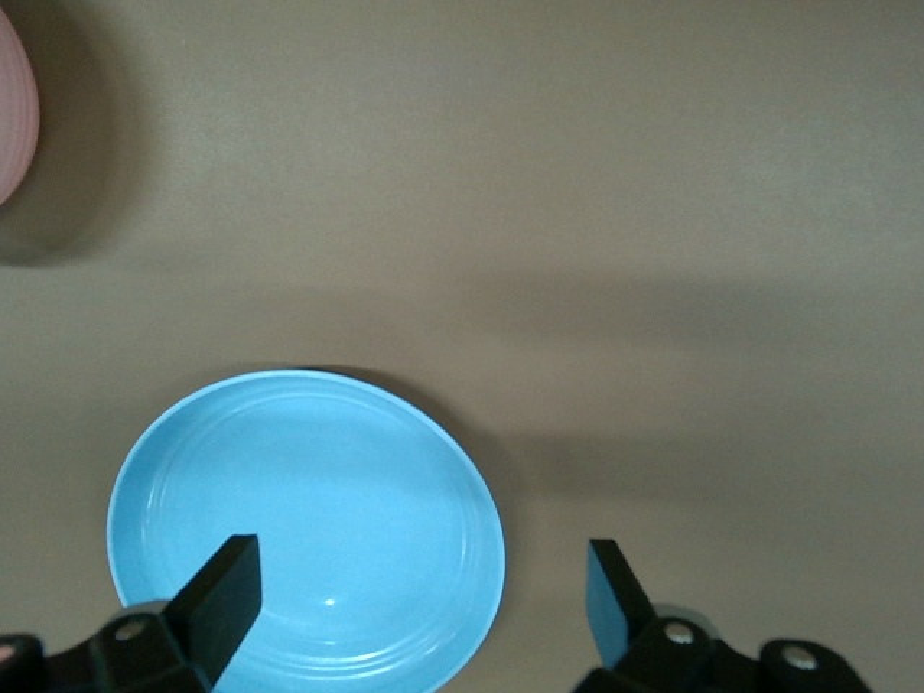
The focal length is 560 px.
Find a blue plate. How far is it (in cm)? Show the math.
Pixel: (370, 511)
Edges: (109, 531), (501, 531)
Span in pixels = 501 − 109 = 392 px
True span ≈ 19.7 cm
Depth = focal length × true span ÷ span in pixels = 560 × 19.7 ÷ 392 = 28.1 cm
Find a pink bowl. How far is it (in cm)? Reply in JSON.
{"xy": [10, 172], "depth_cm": 23.2}
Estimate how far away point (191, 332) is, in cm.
27.5
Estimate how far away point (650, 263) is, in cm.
26.5
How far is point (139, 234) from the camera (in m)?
0.27
